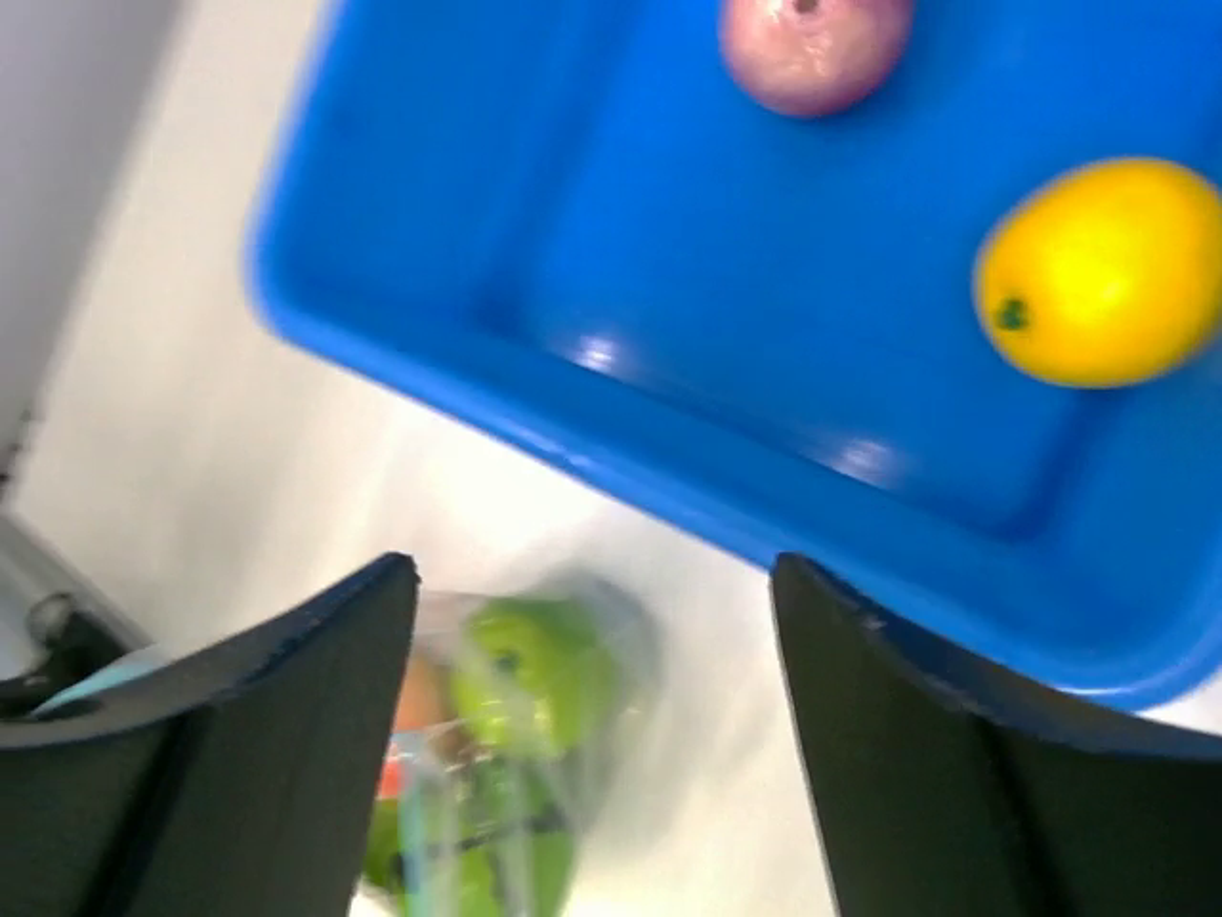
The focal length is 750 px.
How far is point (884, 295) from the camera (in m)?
0.343
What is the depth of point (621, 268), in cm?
39.7
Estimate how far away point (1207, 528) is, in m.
0.199
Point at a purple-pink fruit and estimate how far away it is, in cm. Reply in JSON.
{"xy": [808, 58], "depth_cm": 30.2}
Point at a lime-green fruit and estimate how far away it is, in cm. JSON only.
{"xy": [537, 682], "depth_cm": 33.0}
